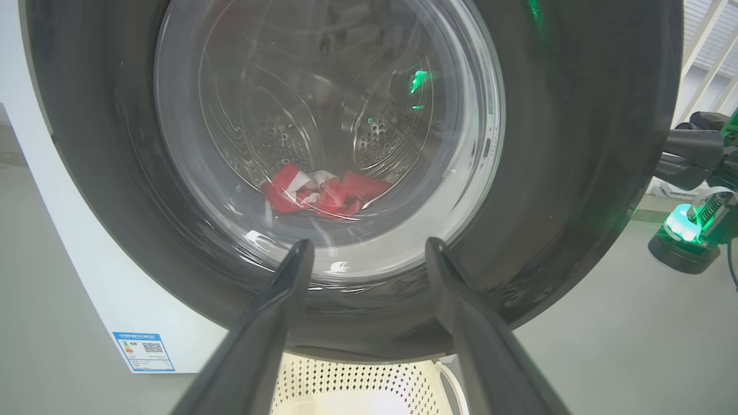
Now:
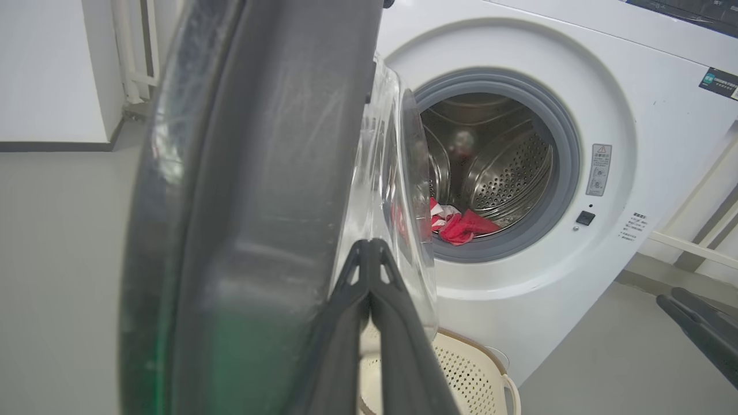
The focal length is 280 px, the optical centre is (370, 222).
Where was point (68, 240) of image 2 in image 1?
out of view
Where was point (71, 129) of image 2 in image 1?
out of view
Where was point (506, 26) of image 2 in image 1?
out of view
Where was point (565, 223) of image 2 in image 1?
[463, 160]
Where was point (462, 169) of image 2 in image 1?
[331, 122]
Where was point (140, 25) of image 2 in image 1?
out of view
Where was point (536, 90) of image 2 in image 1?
out of view
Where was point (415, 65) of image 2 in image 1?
out of view
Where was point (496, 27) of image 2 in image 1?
out of view
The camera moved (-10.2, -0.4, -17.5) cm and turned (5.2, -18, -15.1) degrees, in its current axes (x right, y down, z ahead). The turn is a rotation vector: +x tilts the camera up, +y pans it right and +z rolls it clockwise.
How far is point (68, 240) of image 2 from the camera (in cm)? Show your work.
Match in image 1: out of view, so can't triangulate
Depth: about 80.0 cm
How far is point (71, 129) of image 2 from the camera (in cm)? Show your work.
Match in image 1: out of view, so can't triangulate
Depth: about 120.4 cm
